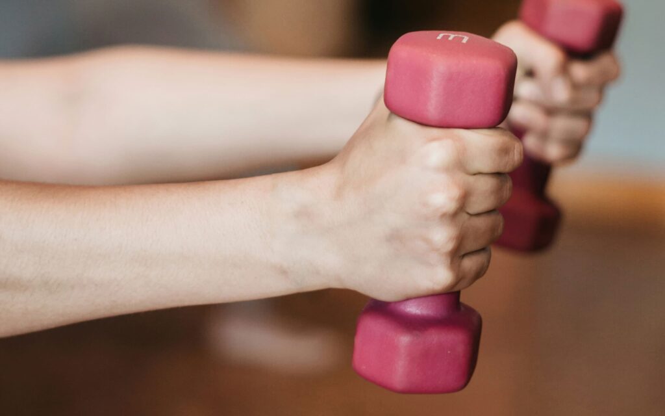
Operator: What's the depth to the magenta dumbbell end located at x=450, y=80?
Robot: 59.9 centimeters.
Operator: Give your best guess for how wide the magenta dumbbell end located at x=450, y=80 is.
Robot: 6.2 centimeters.
